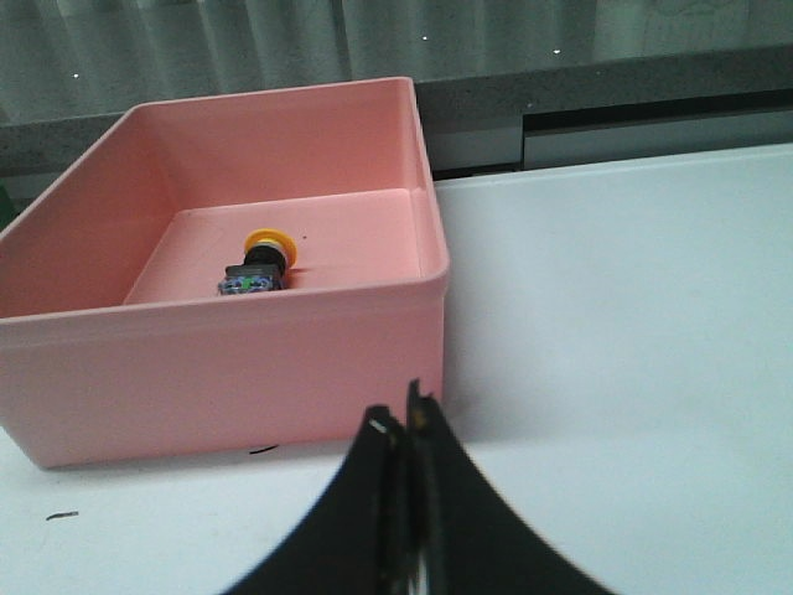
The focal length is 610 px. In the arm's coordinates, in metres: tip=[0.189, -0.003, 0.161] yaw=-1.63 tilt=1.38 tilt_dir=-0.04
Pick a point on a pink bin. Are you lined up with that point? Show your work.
Pink bin: pixel (310, 334)
Spot straight below the gripper: below the picture
Gap right in the picture ≈ -0.049 m
Gap up in the picture ≈ 0.140 m
Picture right, in the arm's axes = (cos(yaw), sin(yaw)) = (cos(-1.63), sin(-1.63)) = (-0.059, -0.998)
Picture up, in the arm's axes = (-sin(yaw), cos(yaw)) = (0.998, -0.059)
Move = gap right × picture right + gap up × picture up = -0.049 × (-0.059, -0.998) + 0.140 × (0.998, -0.059) = (0.143, 0.041) m
Target = tip + move = (0.189, -0.003) + (0.143, 0.041) = (0.332, 0.038) m
Length of the move = √(0.143² + 0.041²) = 0.149 m
Lined up (within 0.02 m)? 0.149 ≥ 0.02, so no
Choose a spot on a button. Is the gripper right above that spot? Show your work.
Button: pixel (259, 265)
Spot straight below the gripper: below the picture
Gap right in the picture ≈ -0.109 m
Gap up in the picture ≈ 0.278 m
Picture right, in the arm's axes = (cos(yaw), sin(yaw)) = (cos(-1.63), sin(-1.63)) = (-0.059, -0.998)
Picture up, in the arm's axes = (-sin(yaw), cos(yaw)) = (0.998, -0.059)
Move = gap right × picture right + gap up × picture up = -0.109 × (-0.059, -0.998) + 0.278 × (0.998, -0.059) = (0.284, 0.092) m
Target = tip + move = (0.189, -0.003) + (0.284, 0.092) = (0.473, 0.089) m
Length of the move = √(0.284² + 0.092²) = 0.299 m
Lined up (within 0.02 m)? 0.299 ≥ 0.02, so no
